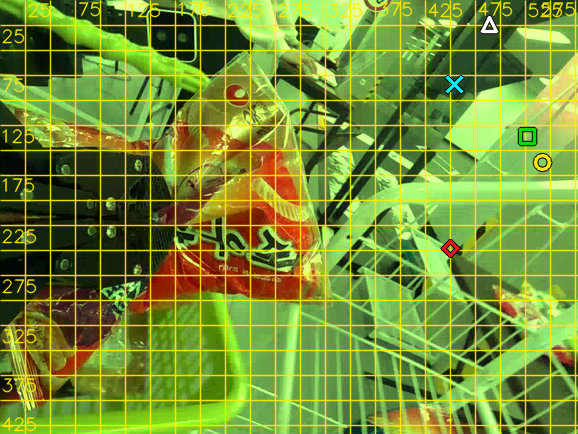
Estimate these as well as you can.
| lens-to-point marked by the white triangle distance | 1.6m |
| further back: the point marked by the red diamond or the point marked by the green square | The point marked by the red diamond |
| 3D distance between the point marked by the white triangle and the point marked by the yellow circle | 0.7m |
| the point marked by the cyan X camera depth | 1.8m |
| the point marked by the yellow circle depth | 1.7m |
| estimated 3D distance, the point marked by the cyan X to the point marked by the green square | 0.5m |
